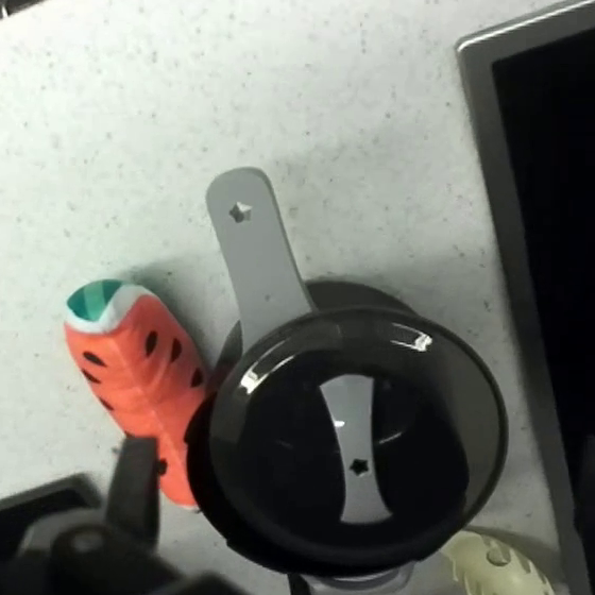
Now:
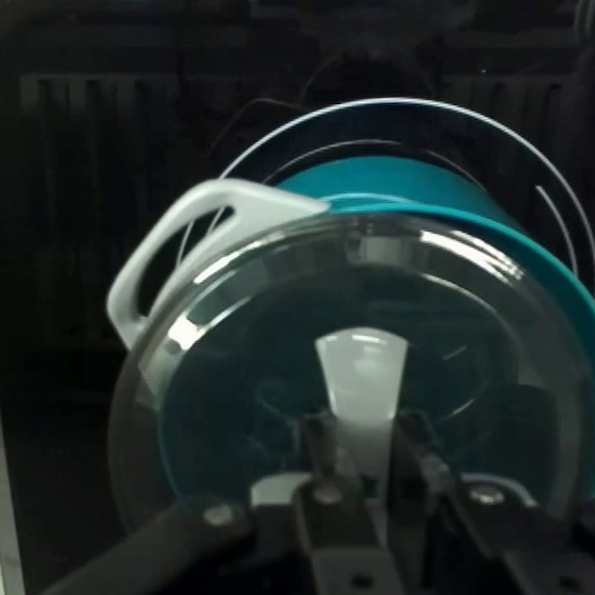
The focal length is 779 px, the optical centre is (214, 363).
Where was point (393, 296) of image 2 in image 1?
out of view
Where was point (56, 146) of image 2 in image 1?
out of view
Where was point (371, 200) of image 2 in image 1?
out of view
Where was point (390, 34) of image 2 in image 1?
out of view
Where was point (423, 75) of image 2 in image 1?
out of view
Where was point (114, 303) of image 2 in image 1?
out of view
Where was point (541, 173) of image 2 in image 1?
out of view
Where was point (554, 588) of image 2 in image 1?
on the gripper
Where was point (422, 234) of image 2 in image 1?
out of view
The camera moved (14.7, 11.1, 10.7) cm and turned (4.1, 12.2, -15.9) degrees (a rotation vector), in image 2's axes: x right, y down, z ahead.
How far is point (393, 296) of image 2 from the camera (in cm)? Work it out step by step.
Match in image 1: out of view, so can't triangulate
Depth ≈ 15.8 cm
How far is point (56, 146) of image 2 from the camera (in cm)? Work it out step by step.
Match in image 1: out of view, so can't triangulate
Depth ≈ 25.4 cm
